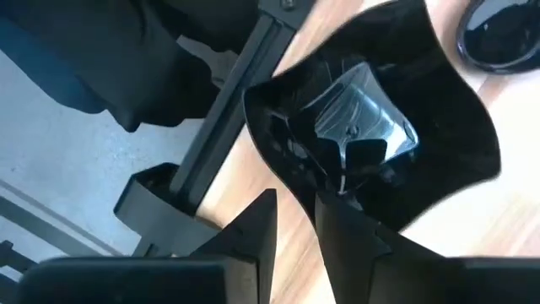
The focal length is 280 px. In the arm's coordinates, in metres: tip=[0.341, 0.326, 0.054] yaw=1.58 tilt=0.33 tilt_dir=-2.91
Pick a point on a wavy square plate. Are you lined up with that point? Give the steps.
Wavy square plate: at (380, 127)
Going straight down, the gripper lands at: (295, 187)
Gap right in the picture: about 0.040 m
Gap up in the picture: about 0.033 m
Picture right, in the arm's axes = (cos(yaw), sin(yaw)) = (cos(1.58), sin(1.58)) = (-0.009, 1.000)
Picture up, in the arm's axes = (-sin(yaw), cos(yaw)) = (-1.000, -0.009)
Move = gap right * picture right + gap up * picture up = 0.040 * (-0.009, 1.000) + 0.033 * (-1.000, -0.009) = (-0.033, 0.040) m
Goal = tip + move = (0.341, 0.326) + (-0.033, 0.040) = (0.308, 0.366) m
Length of the move = sqrt((-0.033)^2 + 0.040^2) = 0.052 m
Lined up (within 0.02 m)? 0.052 >= 0.02, so no
